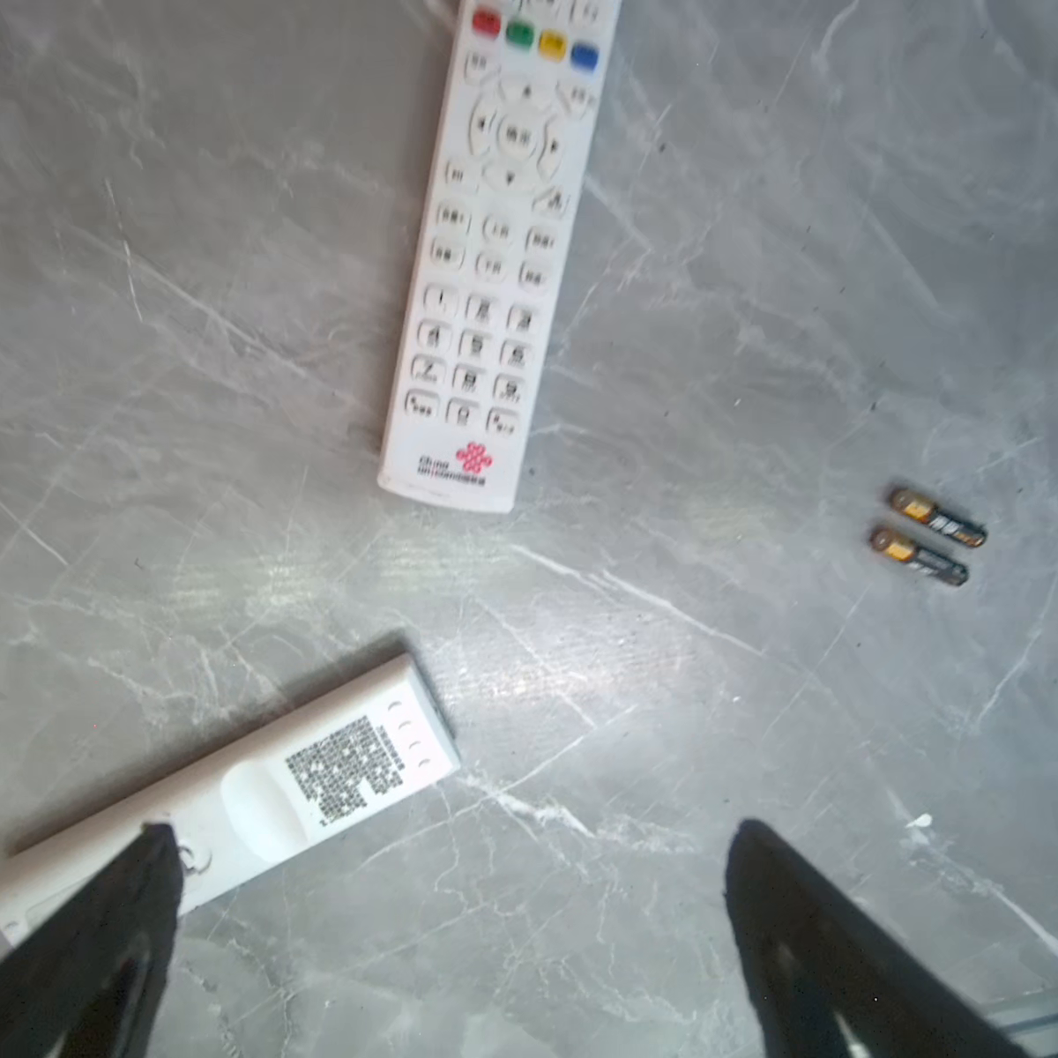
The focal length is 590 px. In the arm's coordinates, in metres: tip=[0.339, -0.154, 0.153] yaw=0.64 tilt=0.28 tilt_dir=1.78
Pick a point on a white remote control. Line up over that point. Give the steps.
White remote control: pixel (529, 60)
Going straight down, the gripper lands at: (408, 576)
Error right in the image ~ 0.039 m
Error up in the image ~ 0.160 m
Image right, in the arm's axes = (cos(yaw), sin(yaw)) = (cos(0.64), sin(0.64)) = (0.802, 0.597)
Image up, in the arm's axes = (-sin(yaw), cos(yaw)) = (-0.597, 0.802)
Move = error right * image right + error up * image up = 0.039 * (0.802, 0.597) + 0.160 * (-0.597, 0.802) = (-0.064, 0.152) m
New position = tip + move = (0.339, -0.154) + (-0.064, 0.152) = (0.275, -0.002) m
Distance to move = sqrt((-0.064)**2 + 0.152**2) = 0.165 m
Lined up already (within 0.02 m)? 0.165 >= 0.02, so no
